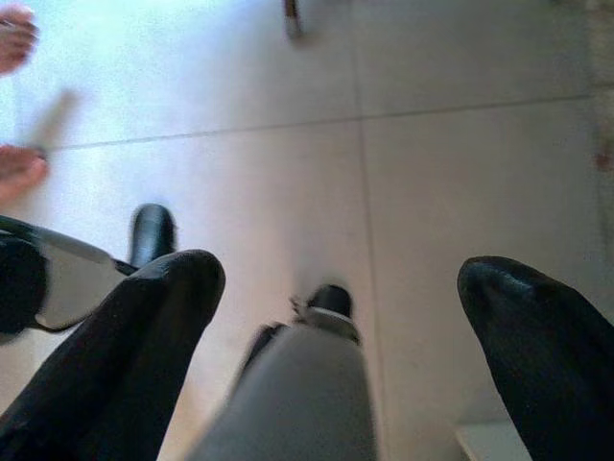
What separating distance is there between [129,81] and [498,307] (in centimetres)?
68.2

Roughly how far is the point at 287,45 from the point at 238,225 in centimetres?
29.2

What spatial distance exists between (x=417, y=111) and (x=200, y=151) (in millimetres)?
343

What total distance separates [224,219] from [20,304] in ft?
1.135

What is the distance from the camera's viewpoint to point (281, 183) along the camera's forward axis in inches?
23.78

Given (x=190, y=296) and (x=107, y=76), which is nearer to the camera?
(x=190, y=296)

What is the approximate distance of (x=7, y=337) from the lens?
0.932 feet

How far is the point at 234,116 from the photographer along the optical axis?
1.999ft

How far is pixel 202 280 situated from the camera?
3.68 inches

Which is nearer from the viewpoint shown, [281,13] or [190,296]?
[190,296]

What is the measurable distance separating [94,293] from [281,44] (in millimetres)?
450

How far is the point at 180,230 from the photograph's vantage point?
618 mm

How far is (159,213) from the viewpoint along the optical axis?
61.7cm

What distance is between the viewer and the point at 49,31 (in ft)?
2.079

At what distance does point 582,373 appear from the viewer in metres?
0.061

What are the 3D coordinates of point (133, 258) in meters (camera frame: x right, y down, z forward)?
(-0.270, 0.050, 0.605)

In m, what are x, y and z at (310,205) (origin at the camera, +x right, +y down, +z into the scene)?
(0.007, -0.034, 0.599)

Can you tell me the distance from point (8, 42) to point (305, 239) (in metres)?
0.517

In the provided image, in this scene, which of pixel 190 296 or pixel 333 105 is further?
pixel 333 105

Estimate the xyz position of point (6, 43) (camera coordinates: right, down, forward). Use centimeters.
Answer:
(-43.0, -26.3, 55.2)

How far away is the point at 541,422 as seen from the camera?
2.80 inches
